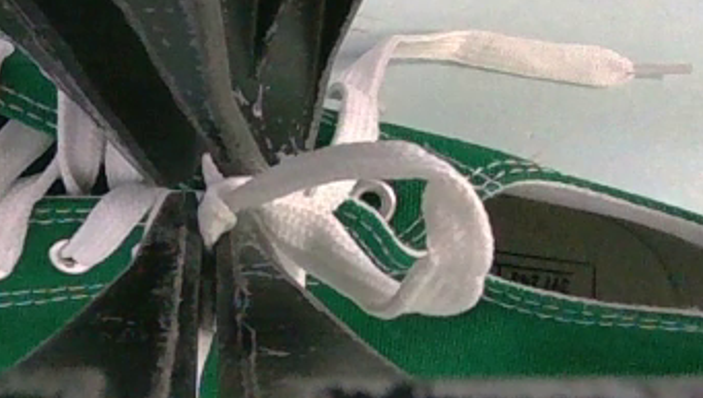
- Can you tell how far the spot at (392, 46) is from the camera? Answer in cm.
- ~24.7cm
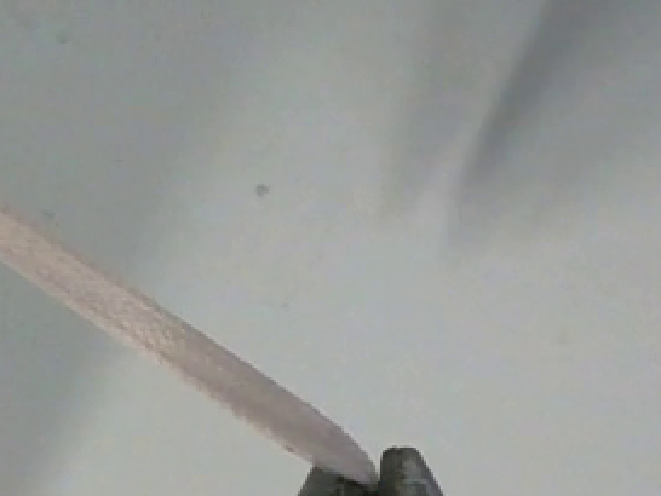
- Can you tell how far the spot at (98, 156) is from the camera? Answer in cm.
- ~16.4cm
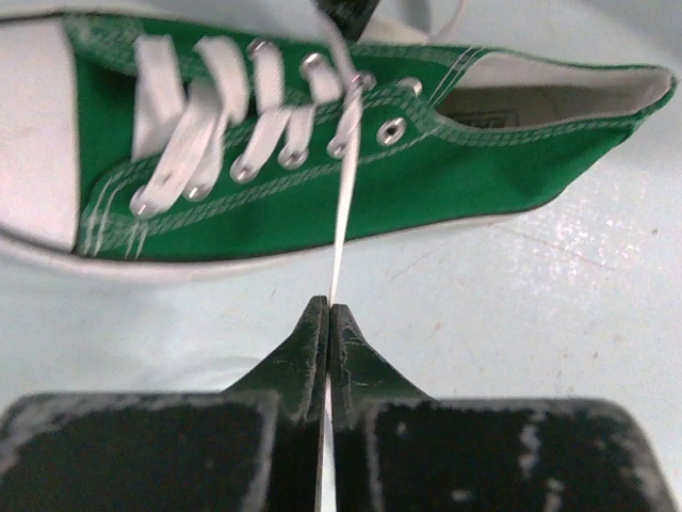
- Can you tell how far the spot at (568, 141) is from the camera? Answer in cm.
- ~17.7cm
